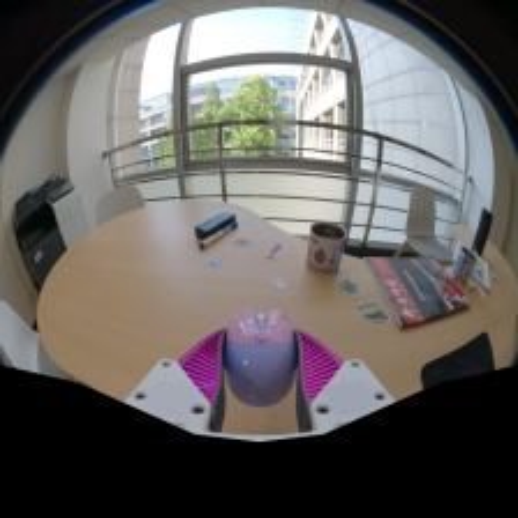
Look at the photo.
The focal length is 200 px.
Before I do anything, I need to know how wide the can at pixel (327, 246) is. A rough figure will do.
7 centimetres.
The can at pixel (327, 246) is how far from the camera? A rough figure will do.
35 centimetres.
